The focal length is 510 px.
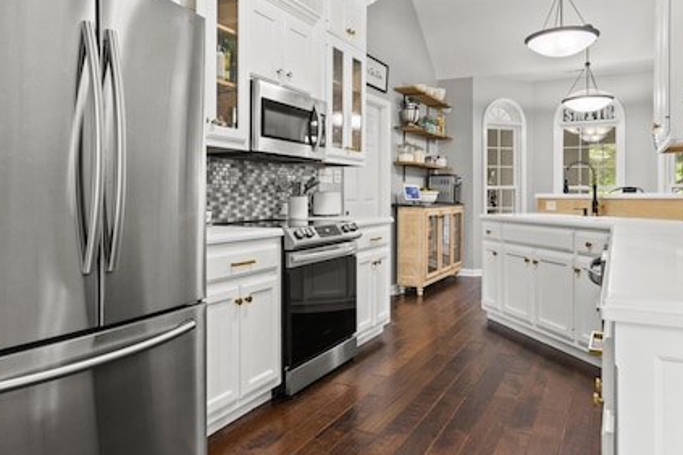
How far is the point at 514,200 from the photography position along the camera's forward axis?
7.28 metres

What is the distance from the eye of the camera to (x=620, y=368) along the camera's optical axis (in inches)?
36.3

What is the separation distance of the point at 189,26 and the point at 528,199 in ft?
21.1

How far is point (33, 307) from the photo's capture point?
1.39m

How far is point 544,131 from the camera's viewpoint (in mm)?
7292

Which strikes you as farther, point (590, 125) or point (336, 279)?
point (590, 125)

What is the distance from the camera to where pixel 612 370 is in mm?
1061

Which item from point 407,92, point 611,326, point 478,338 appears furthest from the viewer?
point 407,92

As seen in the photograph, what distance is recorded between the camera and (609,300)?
925mm

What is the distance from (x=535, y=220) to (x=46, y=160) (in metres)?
3.05

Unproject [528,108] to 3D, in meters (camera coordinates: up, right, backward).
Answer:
(1.74, 2.76, -7.30)

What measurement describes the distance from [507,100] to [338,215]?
4385mm

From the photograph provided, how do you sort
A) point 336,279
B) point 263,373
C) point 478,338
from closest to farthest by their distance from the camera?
1. point 263,373
2. point 336,279
3. point 478,338

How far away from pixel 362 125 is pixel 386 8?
7.11 feet

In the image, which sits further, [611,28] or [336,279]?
[611,28]

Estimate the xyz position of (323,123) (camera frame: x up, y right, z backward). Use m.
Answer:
(0.72, -0.12, -3.51)

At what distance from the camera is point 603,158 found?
7.01 m

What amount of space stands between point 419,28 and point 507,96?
1.66 meters

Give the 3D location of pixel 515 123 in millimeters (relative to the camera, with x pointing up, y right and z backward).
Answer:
(1516, 2544, -7248)

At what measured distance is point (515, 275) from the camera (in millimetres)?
3830

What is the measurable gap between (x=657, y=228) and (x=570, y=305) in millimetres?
763

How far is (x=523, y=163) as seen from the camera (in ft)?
23.8
